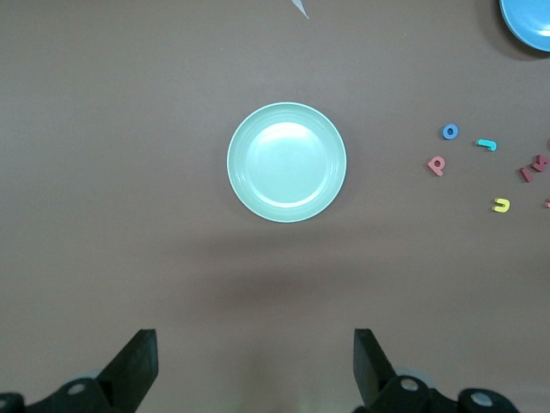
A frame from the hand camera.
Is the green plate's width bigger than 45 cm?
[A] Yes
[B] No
B
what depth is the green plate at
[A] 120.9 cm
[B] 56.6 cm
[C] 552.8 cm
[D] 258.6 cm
B
